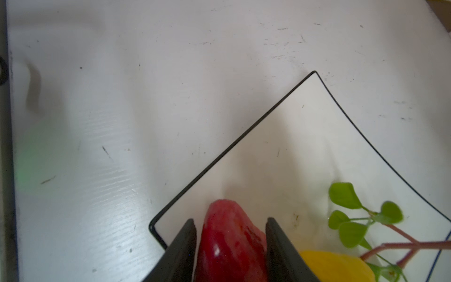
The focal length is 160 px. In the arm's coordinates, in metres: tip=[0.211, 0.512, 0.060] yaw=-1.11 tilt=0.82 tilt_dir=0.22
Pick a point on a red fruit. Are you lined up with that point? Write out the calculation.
Red fruit: pixel (232, 244)
Spot straight below the gripper: (228, 227)
Gap right in the picture ≈ -0.004 m
Gap up in the picture ≈ -0.003 m
Picture right, in the arm's axes = (cos(yaw), sin(yaw)) = (cos(-1.11), sin(-1.11)) = (0.445, -0.896)
Picture up, in the arm's axes = (-sin(yaw), cos(yaw)) = (0.896, 0.445)
Move = gap right × picture right + gap up × picture up = -0.004 × (0.445, -0.896) + (-0.003) × (0.896, 0.445) = (-0.004, 0.002) m
Target = tip + move = (0.211, 0.512) + (-0.004, 0.002) = (0.207, 0.514) m
Length of the move = √((-0.004)² + 0.002²) = 0.004 m
Lined up (within 0.02 m)? 0.004 < 0.02, so yes
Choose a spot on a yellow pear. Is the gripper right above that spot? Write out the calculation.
Yellow pear: pixel (336, 267)
Spot straight below the gripper: (228, 227)
Gap right in the picture ≈ 0.074 m
Gap up in the picture ≈ -0.026 m
Picture right, in the arm's axes = (cos(yaw), sin(yaw)) = (cos(-1.11), sin(-1.11)) = (0.445, -0.896)
Picture up, in the arm's axes = (-sin(yaw), cos(yaw)) = (0.896, 0.445)
Move = gap right × picture right + gap up × picture up = 0.074 × (0.445, -0.896) + (-0.026) × (0.896, 0.445) = (0.010, -0.078) m
Target = tip + move = (0.211, 0.512) + (0.010, -0.078) = (0.221, 0.434) m
Length of the move = √(0.010² + (-0.078)²) = 0.079 m
Lined up (within 0.02 m)? 0.079 ≥ 0.02, so no
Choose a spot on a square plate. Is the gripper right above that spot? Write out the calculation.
Square plate: pixel (292, 146)
Spot straight below the gripper: (228, 227)
Gap right in the picture ≈ 0.079 m
Gap up in the picture ≈ 0.062 m
Picture right, in the arm's axes = (cos(yaw), sin(yaw)) = (cos(-1.11), sin(-1.11)) = (0.445, -0.896)
Picture up, in the arm's axes = (-sin(yaw), cos(yaw)) = (0.896, 0.445)
Move = gap right × picture right + gap up × picture up = 0.079 × (0.445, -0.896) + 0.062 × (0.896, 0.445) = (0.091, -0.043) m
Target = tip + move = (0.211, 0.512) + (0.091, -0.043) = (0.302, 0.469) m
Length of the move = √(0.091² + (-0.043)²) = 0.101 m
Lined up (within 0.02 m)? 0.101 ≥ 0.02, so no
